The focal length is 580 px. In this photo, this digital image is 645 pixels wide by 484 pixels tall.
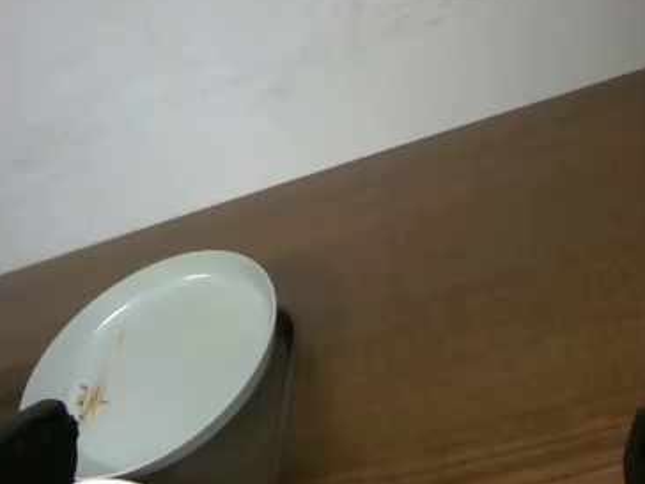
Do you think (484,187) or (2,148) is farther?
(2,148)

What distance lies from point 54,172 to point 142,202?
0.321ft

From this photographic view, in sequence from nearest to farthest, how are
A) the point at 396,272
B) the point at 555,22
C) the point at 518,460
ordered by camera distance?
the point at 518,460 → the point at 396,272 → the point at 555,22

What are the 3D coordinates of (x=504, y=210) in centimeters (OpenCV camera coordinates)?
(14.3, -2.5, 44.4)

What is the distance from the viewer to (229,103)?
59.3 centimetres

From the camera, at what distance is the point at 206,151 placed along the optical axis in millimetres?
621

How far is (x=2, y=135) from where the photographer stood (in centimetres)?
61.5

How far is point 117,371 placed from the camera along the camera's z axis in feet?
1.409

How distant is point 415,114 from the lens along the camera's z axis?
59.6 cm

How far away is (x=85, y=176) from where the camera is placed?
2.094 feet

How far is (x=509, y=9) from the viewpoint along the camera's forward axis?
1.767 feet

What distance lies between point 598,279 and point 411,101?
0.306 m

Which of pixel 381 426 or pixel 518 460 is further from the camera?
pixel 381 426

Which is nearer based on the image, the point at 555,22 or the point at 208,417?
the point at 208,417

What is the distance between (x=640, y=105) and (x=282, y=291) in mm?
361

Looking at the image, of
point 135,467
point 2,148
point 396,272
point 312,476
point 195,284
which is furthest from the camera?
point 2,148

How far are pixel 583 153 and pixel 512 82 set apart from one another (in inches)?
5.48

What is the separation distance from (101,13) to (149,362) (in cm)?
33.9

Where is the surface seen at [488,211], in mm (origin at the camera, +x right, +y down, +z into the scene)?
(132, -24, 450)

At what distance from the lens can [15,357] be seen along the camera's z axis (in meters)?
0.530

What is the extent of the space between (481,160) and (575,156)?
0.084m

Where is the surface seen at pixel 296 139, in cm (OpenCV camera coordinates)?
(-2.6, -11.0, 61.2)

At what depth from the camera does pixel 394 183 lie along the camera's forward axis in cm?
54.9
